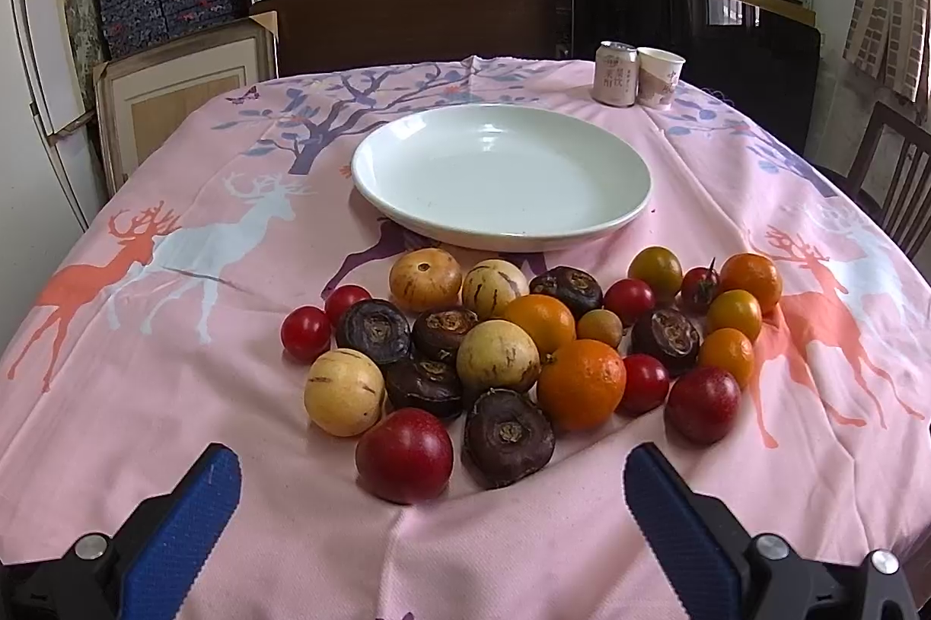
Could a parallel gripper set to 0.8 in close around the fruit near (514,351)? No.
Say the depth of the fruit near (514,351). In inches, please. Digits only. 8.4
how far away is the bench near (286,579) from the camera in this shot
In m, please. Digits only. 0.164
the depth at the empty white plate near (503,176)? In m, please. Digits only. 0.407
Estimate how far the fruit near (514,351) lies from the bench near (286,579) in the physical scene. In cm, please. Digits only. 14.3
